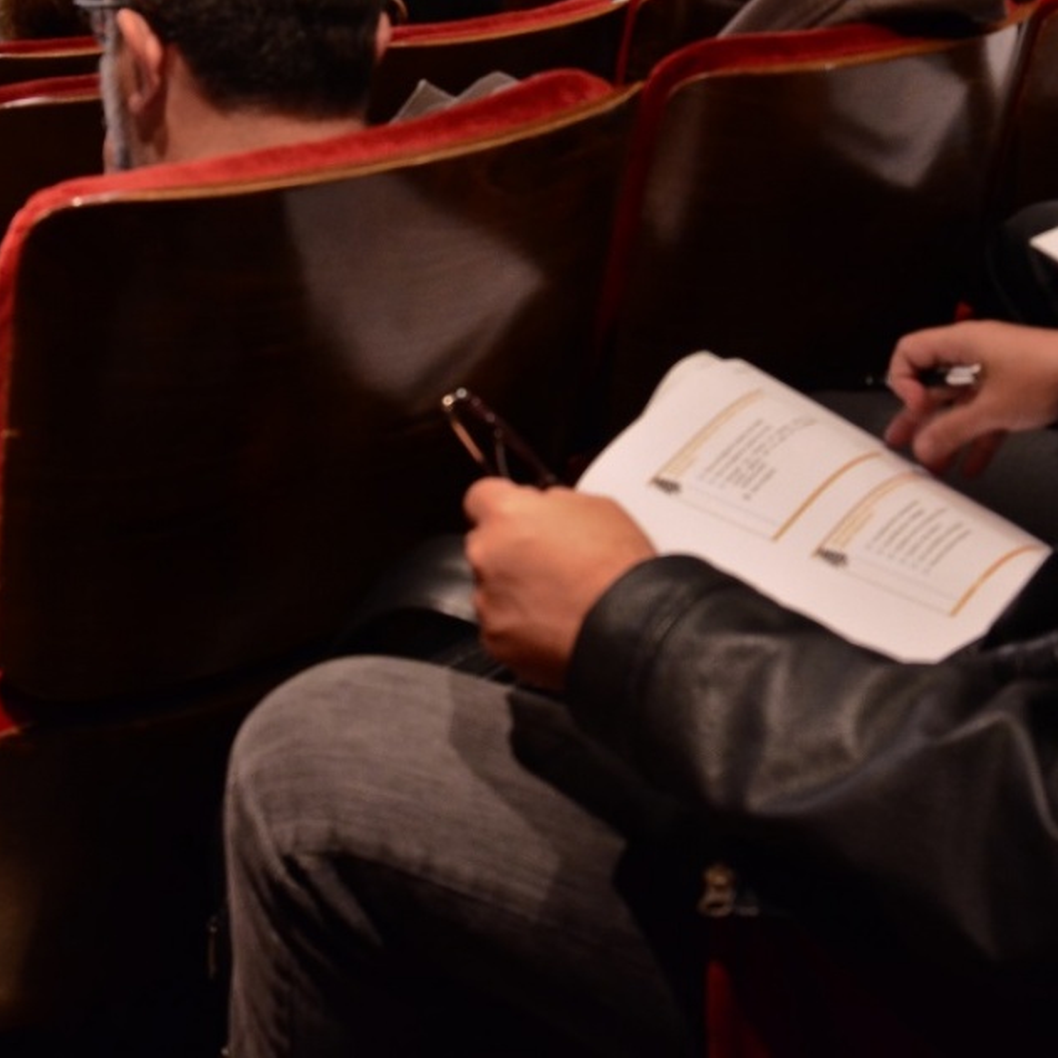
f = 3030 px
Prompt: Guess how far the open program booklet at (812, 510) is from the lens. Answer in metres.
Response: 1.913 m

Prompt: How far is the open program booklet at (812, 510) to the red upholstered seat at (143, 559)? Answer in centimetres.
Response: 41.9 cm

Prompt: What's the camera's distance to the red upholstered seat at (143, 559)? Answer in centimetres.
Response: 186.9 cm

